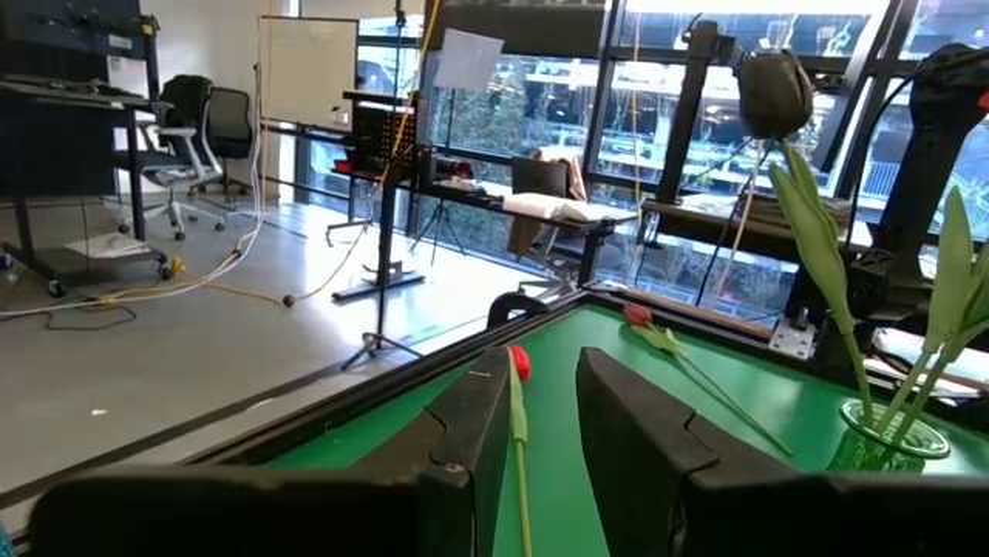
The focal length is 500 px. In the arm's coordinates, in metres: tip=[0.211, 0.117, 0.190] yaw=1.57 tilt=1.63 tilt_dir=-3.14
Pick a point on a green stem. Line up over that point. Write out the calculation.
Green stem: pixel (898, 401)
Where the gripper would land: below the picture
Gap right in the picture ≈ 0.224 m
Gap up in the picture ≈ 0.147 m
Picture right, in the arm's axes = (cos(yaw), sin(yaw)) = (cos(1.57), sin(1.57)) = (0.001, 1.000)
Picture up, in the arm's axes = (-sin(yaw), cos(yaw)) = (-1.000, 0.001)
Move = gap right × picture right + gap up × picture up = 0.224 × (0.001, 1.000) + 0.147 × (-1.000, 0.001) = (-0.147, 0.224) m
New position = tip + move = (0.211, 0.117) + (-0.147, 0.224) = (0.064, 0.341) m
Length of the move = √((-0.147)² + 0.224²) = 0.268 m
Already lined up (within 0.02 m)? 0.268 ≥ 0.02, so no
